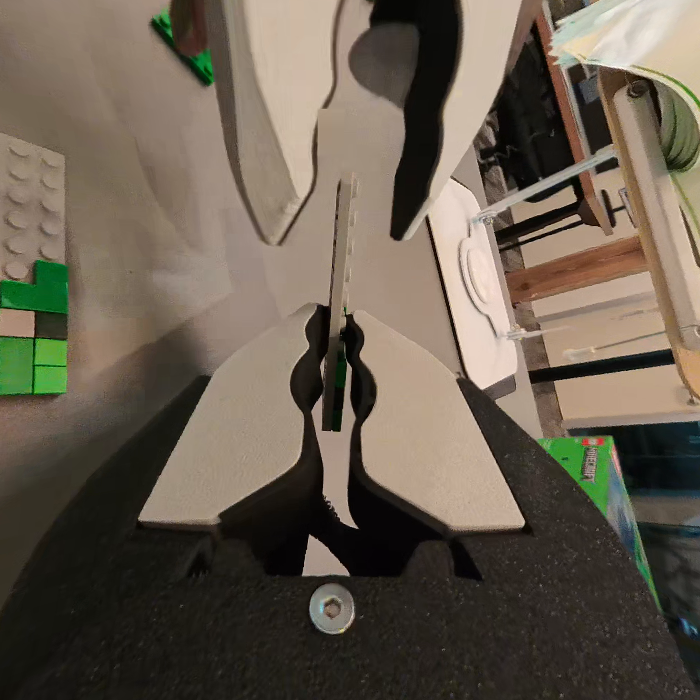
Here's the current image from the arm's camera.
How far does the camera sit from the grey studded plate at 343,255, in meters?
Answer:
about 0.112 m
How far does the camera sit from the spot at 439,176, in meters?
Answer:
about 0.121 m
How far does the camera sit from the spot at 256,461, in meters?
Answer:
about 0.073 m
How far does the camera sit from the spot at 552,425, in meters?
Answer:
about 3.239 m
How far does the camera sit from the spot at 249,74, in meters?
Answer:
about 0.078 m
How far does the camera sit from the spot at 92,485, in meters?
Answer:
about 0.068 m
